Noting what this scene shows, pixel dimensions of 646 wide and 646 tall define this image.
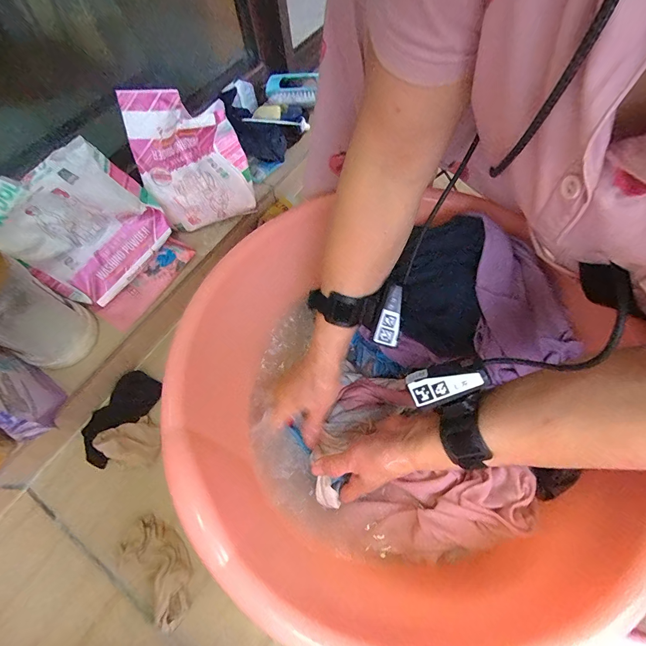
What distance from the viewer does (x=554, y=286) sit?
385 millimetres

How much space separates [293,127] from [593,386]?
657 millimetres

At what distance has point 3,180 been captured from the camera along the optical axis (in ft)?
1.326

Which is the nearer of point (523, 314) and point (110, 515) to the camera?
point (523, 314)

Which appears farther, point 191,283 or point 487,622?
point 191,283

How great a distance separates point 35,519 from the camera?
0.471m

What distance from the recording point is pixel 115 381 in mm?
535

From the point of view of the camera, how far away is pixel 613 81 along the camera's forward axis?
5.78 inches

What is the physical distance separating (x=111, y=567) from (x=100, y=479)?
117 mm

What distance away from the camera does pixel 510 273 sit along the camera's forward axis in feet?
1.283

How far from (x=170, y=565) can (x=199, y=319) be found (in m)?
0.305

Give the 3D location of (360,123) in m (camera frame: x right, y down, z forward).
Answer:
(0.031, -0.168, 0.287)

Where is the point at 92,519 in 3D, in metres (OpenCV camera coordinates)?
(-0.316, 0.269, 0.467)

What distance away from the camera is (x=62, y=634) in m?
0.412

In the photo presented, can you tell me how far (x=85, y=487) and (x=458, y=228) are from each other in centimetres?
61.8

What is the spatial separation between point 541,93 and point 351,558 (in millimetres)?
434

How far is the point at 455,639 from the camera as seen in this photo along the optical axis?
0.848 ft

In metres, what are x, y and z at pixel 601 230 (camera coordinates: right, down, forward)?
(0.158, -0.052, 0.194)

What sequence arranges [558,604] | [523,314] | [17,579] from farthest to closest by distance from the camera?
[17,579], [523,314], [558,604]

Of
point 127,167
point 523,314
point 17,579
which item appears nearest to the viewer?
point 523,314

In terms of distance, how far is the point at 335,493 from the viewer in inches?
15.53

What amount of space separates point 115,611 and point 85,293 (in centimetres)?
42.1
